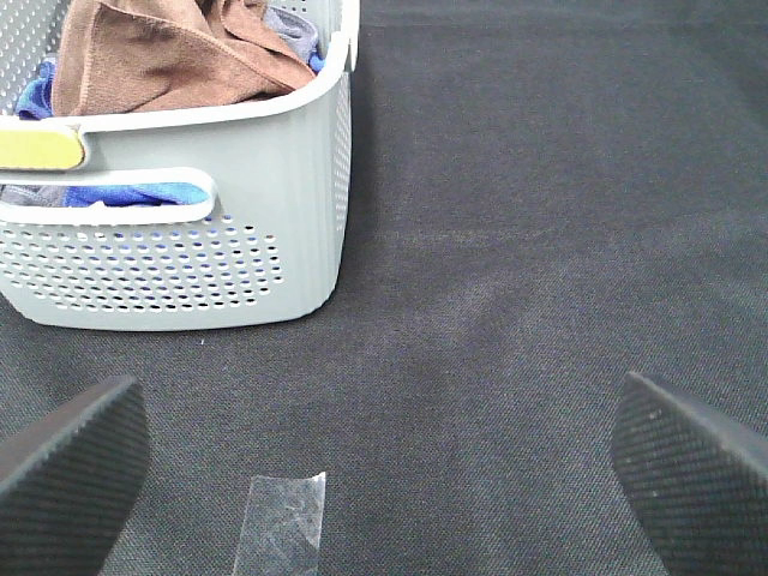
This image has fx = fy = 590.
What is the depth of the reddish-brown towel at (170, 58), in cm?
46.3
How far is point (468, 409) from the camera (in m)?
0.383
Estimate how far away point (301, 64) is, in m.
0.502
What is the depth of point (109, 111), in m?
0.450
